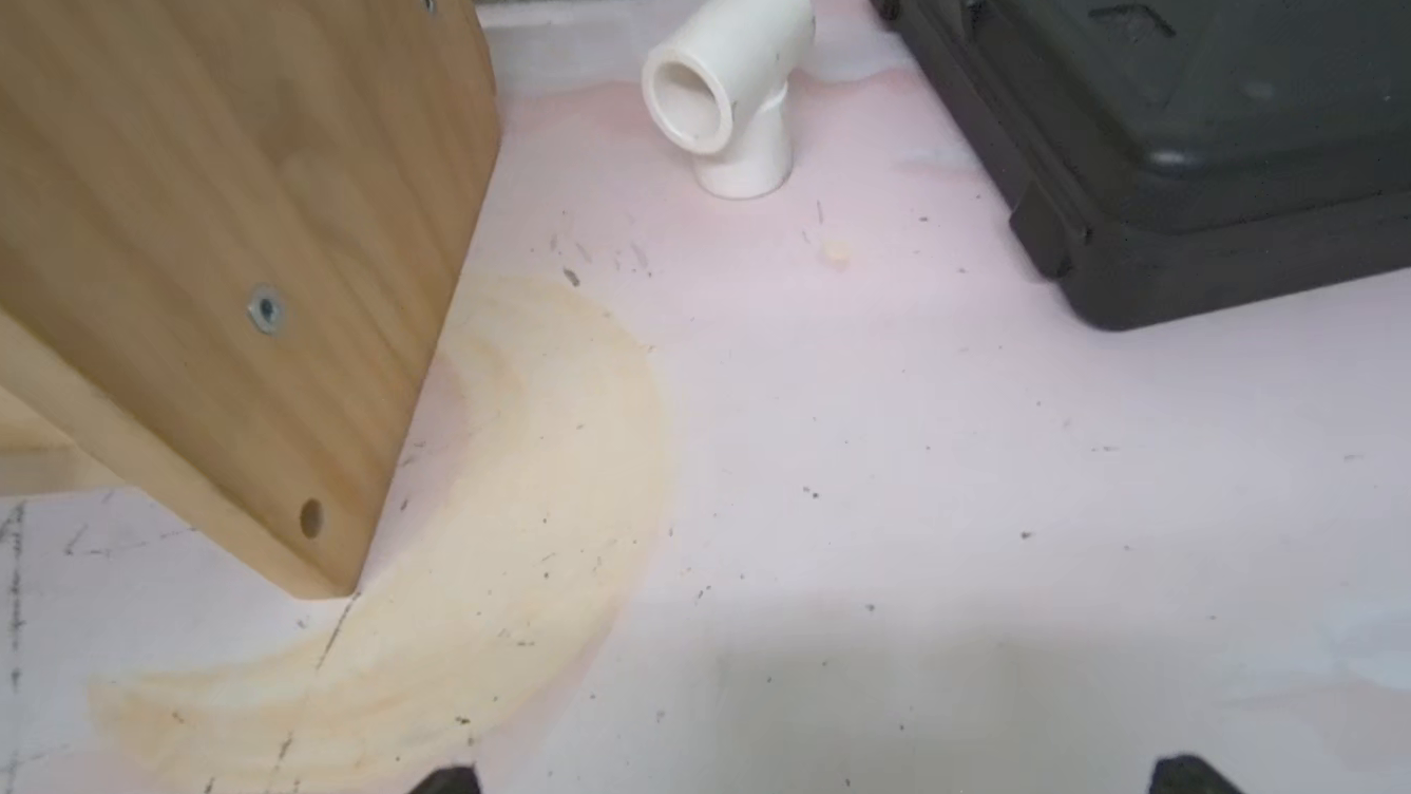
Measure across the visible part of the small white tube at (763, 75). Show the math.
Real span: about 6.2 cm
Opposite edges: (679, 146), (813, 35)
Span in pixels = sqrt((813 - 679)^2 + (146 - 35)^2) = 174 px
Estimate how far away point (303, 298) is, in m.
0.159
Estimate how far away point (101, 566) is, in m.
0.180
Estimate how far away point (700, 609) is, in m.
0.172
